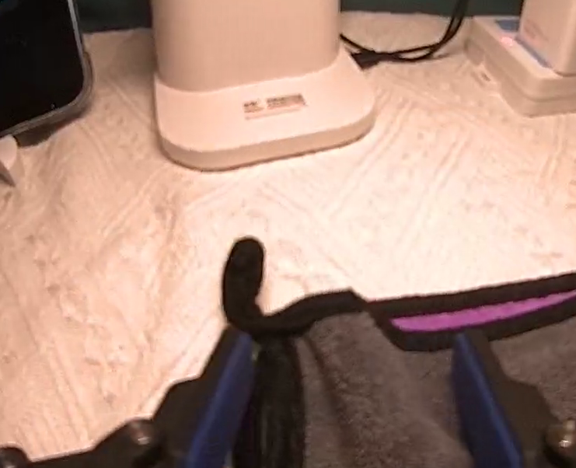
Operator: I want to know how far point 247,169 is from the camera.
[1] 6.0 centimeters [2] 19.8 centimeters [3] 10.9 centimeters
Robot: [2] 19.8 centimeters
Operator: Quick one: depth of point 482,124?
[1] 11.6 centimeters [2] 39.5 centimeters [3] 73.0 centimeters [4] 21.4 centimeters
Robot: [4] 21.4 centimeters
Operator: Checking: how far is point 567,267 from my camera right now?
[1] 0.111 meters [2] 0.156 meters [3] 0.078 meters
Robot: [2] 0.156 meters
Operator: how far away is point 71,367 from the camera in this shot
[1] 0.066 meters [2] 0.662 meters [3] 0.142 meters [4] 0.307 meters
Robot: [3] 0.142 meters
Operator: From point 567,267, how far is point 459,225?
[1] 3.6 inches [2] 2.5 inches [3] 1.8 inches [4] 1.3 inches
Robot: [3] 1.8 inches
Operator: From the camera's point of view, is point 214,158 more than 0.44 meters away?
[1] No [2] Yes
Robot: [1] No
